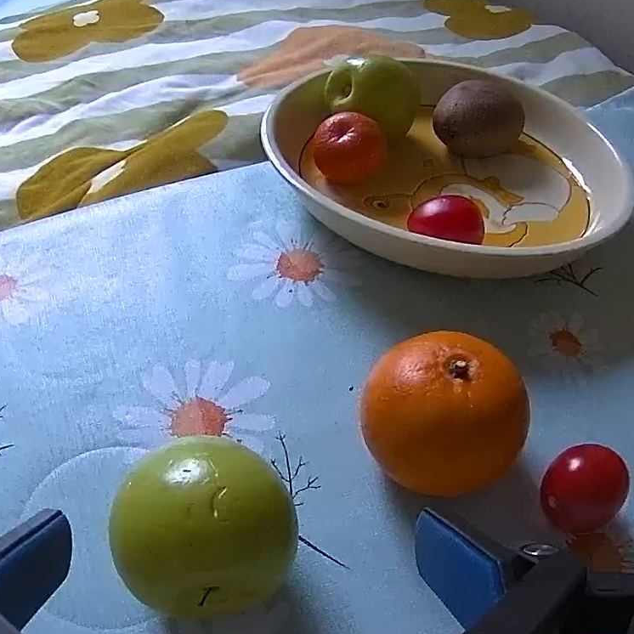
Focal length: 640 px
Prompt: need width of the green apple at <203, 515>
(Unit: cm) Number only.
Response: 5.1

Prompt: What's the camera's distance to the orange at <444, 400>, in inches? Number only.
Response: 7.3

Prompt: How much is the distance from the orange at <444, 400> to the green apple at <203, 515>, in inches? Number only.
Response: 3.2

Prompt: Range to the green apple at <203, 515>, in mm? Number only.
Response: 159

